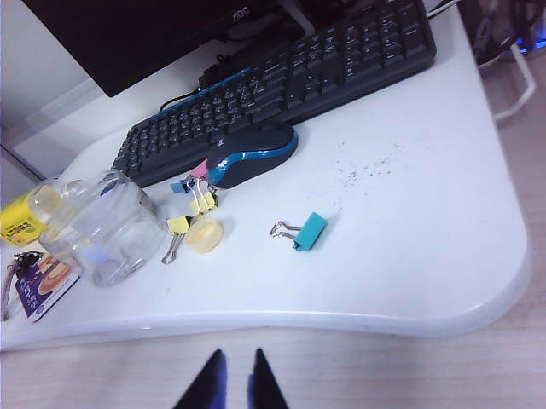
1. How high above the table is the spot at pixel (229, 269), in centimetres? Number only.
0.0
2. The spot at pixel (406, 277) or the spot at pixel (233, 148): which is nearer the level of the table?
spot at pixel (406, 277)
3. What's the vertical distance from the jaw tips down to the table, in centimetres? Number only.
10.8
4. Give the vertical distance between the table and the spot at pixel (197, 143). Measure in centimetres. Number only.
2.0
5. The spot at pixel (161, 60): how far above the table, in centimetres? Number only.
8.8
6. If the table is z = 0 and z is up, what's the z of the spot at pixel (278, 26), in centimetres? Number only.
3.5
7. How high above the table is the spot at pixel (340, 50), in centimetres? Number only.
2.5
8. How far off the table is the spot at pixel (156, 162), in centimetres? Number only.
1.9
